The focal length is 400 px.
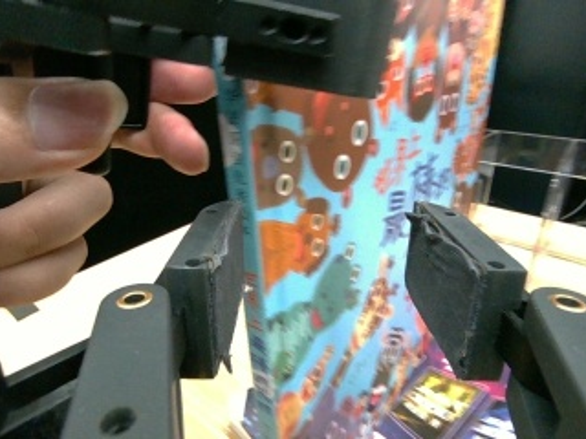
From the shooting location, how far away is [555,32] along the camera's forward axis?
1.478 m

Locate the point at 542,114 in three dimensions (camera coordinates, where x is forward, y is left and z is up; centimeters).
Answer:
(157.2, -99.5, 42.0)

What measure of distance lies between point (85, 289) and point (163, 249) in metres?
0.102

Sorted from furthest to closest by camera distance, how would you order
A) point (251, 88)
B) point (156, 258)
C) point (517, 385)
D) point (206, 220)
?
point (156, 258) → point (251, 88) → point (206, 220) → point (517, 385)

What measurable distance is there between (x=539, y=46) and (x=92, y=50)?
75.42 inches

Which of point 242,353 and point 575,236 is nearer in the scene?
point 242,353

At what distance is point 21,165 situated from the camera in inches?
3.56

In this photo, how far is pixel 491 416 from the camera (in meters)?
0.260

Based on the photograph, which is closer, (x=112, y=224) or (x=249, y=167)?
(x=249, y=167)

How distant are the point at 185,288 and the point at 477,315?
2.16 inches

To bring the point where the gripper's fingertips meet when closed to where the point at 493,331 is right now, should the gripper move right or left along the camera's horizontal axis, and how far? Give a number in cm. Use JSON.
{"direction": "right", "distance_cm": 2.9}

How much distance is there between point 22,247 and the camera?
12.7 cm

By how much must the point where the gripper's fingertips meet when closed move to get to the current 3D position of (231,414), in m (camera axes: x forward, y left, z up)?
(0.162, 0.052, -0.128)

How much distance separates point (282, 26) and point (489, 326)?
7.6cm

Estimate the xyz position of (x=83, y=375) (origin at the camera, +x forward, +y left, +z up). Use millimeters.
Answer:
(52, 28, -21)

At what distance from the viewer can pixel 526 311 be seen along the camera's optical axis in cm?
6.9

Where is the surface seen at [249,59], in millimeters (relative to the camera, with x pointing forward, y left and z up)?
(91, 10, 37)

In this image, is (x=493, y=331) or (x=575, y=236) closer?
(x=493, y=331)

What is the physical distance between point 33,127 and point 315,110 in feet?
0.281

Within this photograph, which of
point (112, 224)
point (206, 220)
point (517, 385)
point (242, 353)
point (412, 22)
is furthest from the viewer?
point (112, 224)

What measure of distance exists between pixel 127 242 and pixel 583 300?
1289mm

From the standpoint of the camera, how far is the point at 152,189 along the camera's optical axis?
4.009 ft

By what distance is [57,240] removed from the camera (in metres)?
0.134

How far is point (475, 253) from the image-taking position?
0.078 meters

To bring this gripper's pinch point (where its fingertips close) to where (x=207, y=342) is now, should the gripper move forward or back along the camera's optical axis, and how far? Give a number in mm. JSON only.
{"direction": "back", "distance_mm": 36}

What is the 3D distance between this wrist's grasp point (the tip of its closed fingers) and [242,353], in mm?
242

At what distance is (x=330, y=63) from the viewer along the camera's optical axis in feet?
0.302
